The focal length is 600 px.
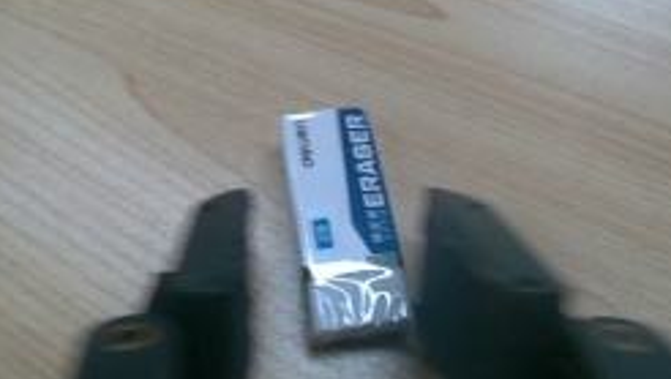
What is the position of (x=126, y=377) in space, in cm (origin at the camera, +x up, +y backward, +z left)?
(-2.0, -6.0, 2.2)

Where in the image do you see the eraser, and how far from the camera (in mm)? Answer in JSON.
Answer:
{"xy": [347, 222], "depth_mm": 107}

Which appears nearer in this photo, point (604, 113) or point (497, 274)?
point (497, 274)

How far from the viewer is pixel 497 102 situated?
13.5cm

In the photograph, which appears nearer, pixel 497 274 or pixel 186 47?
pixel 497 274

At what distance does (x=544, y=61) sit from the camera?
14.1 cm

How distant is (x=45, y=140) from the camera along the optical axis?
124mm

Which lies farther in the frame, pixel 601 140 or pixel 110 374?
pixel 601 140

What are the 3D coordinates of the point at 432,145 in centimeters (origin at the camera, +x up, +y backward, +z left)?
(0.9, -12.9, -2.0)

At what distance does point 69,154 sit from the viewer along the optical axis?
12.3cm

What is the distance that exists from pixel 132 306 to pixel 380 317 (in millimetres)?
47

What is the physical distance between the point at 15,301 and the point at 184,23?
0.07 meters

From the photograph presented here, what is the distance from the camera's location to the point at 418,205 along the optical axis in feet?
0.40

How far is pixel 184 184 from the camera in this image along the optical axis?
0.12m

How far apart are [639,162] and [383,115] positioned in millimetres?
54

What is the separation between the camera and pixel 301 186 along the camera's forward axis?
11.0 centimetres

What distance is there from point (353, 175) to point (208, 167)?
0.03 meters

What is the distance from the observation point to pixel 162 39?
138mm
